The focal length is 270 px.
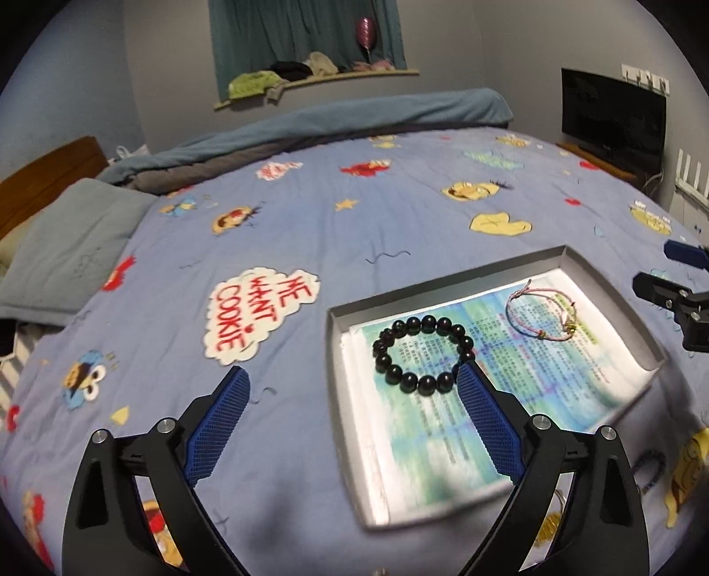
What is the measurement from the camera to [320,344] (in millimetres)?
263

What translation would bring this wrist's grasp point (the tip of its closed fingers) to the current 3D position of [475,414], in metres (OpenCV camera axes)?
(0.047, 0.012, -0.040)

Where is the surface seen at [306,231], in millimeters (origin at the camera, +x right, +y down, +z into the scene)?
(-78, -99, 434)

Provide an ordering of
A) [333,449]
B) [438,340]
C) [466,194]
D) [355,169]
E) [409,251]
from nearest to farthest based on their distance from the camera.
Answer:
[333,449] < [438,340] < [409,251] < [466,194] < [355,169]

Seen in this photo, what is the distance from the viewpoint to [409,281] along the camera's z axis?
0.305 meters

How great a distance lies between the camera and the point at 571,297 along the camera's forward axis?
0.773 ft

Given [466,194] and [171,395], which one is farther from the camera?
[466,194]

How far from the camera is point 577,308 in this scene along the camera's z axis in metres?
0.223

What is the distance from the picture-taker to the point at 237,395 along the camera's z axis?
0.312ft

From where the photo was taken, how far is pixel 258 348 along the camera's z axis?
0.875 feet

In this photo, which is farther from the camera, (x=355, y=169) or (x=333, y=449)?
(x=355, y=169)

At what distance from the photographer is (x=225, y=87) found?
144.5cm

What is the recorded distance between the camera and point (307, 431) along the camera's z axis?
0.649 feet

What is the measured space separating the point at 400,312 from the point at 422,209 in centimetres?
23.7

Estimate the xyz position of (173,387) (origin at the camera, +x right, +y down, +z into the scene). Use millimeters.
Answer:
(-196, 104, 235)

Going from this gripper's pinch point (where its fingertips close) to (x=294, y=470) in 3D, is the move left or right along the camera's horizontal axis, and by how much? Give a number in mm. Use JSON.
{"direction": "left", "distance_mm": 45}

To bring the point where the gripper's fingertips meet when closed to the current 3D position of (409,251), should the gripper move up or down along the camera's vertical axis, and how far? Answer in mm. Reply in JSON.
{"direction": "up", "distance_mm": 87}

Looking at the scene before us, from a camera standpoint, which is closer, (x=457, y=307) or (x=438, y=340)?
(x=438, y=340)

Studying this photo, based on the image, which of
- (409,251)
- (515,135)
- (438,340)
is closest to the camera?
(438,340)

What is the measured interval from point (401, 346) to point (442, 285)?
7.3 cm

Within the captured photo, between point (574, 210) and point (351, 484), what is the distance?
0.544 m

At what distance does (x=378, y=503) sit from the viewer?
0.145m

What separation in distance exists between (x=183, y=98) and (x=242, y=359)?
2254 mm

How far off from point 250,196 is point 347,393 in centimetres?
56.6

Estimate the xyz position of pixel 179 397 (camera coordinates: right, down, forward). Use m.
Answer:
(-0.182, 0.109, 0.227)

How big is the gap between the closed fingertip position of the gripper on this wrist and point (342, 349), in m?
0.124

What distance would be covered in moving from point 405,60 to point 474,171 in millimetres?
1882
